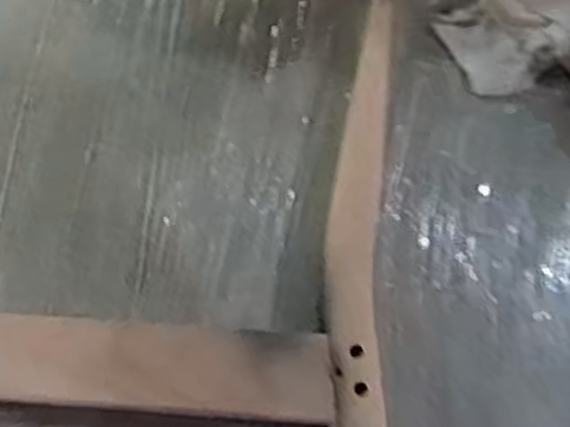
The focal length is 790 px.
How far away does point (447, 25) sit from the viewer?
0.692 meters

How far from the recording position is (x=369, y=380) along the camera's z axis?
0.583 m

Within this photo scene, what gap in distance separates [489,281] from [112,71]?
328mm

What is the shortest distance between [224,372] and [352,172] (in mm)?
184

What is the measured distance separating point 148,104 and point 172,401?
231 millimetres

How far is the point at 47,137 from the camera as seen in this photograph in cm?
61.3

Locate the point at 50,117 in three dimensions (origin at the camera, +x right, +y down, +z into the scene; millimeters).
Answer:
(-188, -76, 616)

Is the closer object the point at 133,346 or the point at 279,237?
the point at 133,346

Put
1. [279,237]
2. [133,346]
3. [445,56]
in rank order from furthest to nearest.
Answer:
[445,56] > [279,237] > [133,346]

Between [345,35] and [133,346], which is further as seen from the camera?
[345,35]

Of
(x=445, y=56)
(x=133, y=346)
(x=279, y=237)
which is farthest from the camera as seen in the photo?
(x=445, y=56)

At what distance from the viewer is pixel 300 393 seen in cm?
58.0

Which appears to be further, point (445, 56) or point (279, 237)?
point (445, 56)

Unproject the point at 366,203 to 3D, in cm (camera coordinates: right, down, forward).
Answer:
(5.8, -0.9, 64.0)

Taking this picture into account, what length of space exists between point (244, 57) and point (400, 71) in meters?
0.126

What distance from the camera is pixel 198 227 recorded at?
62.5 centimetres

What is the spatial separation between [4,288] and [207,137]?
0.200 meters

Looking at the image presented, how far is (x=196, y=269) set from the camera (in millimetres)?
617

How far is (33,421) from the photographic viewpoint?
1.834 ft

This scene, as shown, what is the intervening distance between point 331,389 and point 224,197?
0.159 m

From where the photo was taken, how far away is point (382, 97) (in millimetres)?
661

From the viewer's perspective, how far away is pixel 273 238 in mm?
628

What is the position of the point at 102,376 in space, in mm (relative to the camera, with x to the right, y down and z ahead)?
(-126, 113, 547)
